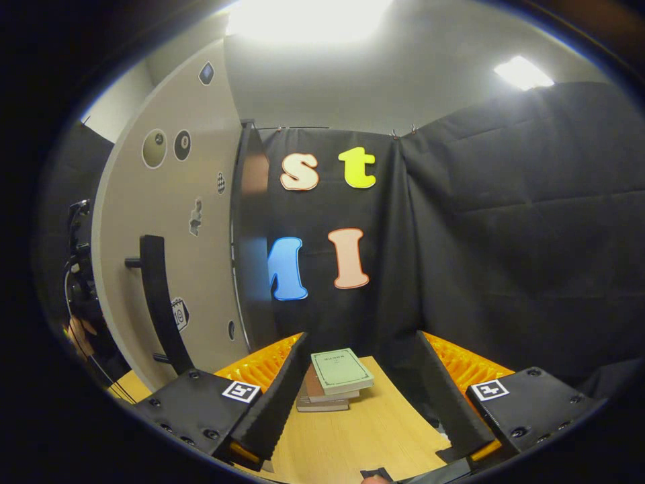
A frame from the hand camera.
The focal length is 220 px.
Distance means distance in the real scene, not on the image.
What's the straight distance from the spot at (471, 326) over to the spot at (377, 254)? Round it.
Around 21 inches
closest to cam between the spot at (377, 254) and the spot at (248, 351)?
The spot at (248, 351)
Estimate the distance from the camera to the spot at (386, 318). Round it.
Around 34 inches
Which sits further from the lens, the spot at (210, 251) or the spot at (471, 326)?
The spot at (471, 326)
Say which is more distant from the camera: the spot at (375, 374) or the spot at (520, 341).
The spot at (375, 374)
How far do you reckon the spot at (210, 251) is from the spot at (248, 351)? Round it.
Around 10 inches
